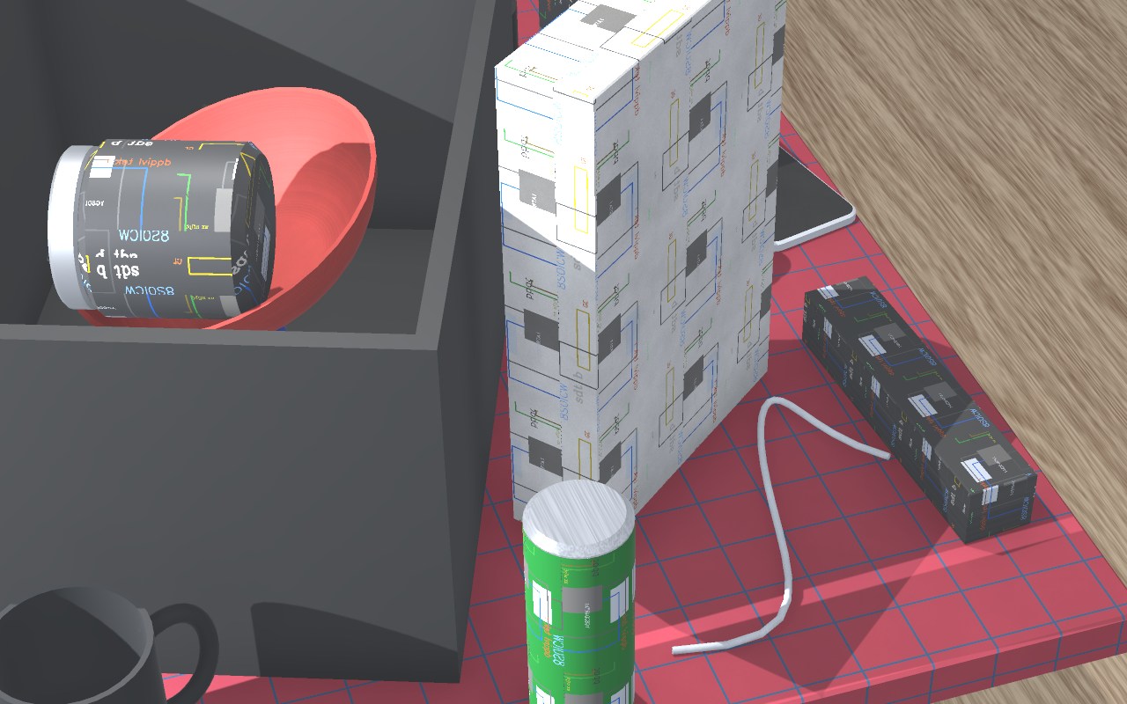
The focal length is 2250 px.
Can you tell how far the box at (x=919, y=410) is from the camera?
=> around 1.26 m
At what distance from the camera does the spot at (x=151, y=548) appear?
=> around 1.11 m
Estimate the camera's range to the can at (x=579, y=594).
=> around 1.05 m
